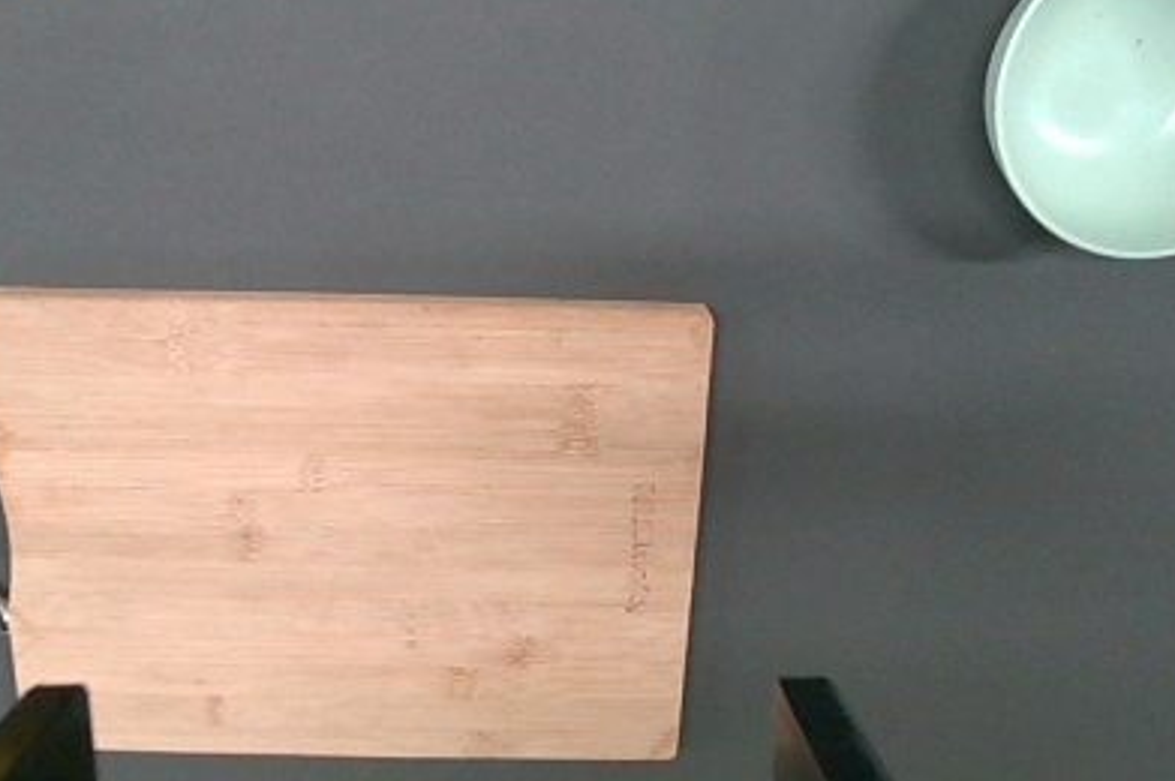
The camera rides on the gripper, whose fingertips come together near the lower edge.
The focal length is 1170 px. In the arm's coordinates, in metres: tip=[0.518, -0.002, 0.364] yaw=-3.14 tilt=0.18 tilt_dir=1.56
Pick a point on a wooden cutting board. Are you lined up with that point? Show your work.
Wooden cutting board: at (317, 521)
Going straight down, the gripper lands at: (487, 234)
Gap right in the picture ~ -0.083 m
Gap up in the picture ~ -0.133 m
Picture right, in the arm's axes = (cos(yaw), sin(yaw)) = (cos(-3.14), sin(-3.14)) = (-1.000, -0.002)
Picture up, in the arm's axes = (-sin(yaw), cos(yaw)) = (0.002, -1.000)
Move = gap right * picture right + gap up * picture up = -0.083 * (-1.000, -0.002) + (-0.133) * (0.002, -1.000) = (0.083, 0.133) m
New position = tip + move = (0.518, -0.002) + (0.083, 0.133) = (0.601, 0.131) m
Length of the move = sqrt(0.083**2 + 0.133**2) = 0.157 m
Lined up (within 0.02 m)? 0.157 >= 0.02, so no
